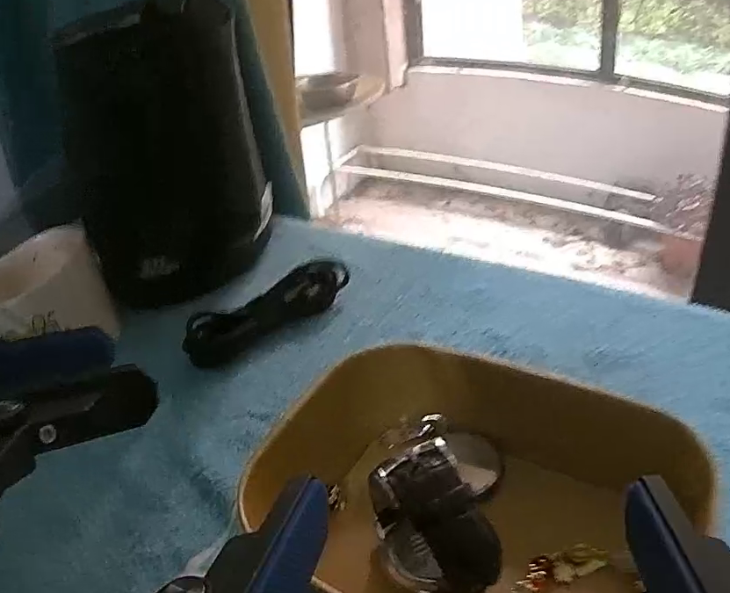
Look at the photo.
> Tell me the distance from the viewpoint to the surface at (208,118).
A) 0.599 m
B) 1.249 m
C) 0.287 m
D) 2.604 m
C)
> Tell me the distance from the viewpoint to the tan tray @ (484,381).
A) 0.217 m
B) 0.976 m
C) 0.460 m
A)
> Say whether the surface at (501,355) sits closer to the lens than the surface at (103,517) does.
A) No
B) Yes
A)
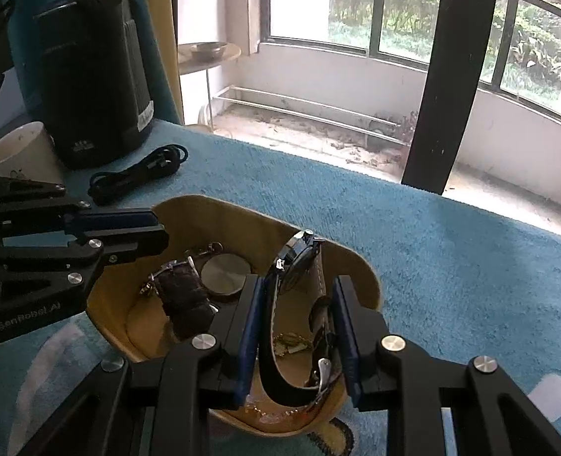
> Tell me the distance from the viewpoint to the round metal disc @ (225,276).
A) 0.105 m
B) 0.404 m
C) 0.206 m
C)
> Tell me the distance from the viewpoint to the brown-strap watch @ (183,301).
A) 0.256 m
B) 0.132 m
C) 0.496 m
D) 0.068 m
B)
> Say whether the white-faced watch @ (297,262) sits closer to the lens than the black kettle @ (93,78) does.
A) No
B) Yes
B)
